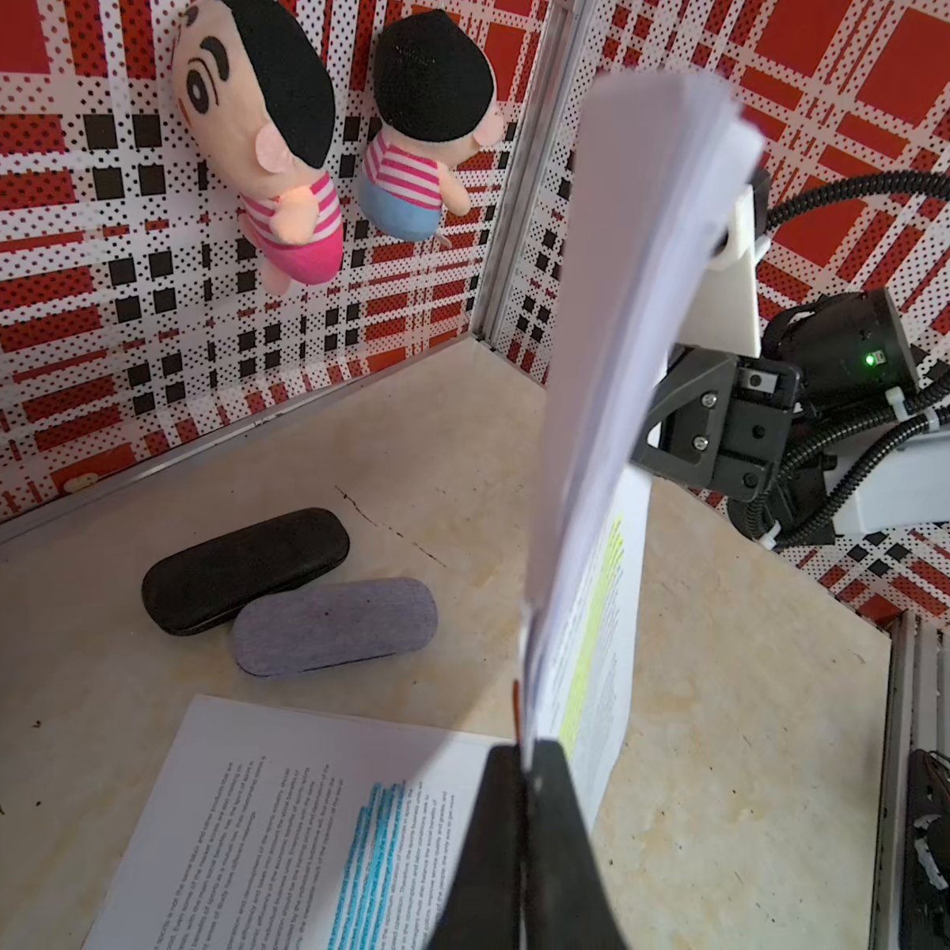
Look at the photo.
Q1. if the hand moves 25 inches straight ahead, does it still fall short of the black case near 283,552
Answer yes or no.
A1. No.

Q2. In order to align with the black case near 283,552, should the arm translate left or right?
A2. Left.

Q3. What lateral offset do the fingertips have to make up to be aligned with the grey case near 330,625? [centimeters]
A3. 15.2 centimeters to the left.

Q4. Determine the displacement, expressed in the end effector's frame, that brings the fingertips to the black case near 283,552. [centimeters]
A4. 20.6 centimeters to the left, 18.1 centimeters down, 32.1 centimeters forward.

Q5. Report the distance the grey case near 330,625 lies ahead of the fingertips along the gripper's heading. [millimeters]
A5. 267 millimeters.

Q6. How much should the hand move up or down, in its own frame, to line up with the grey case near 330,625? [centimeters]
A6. 20.9 centimeters down.

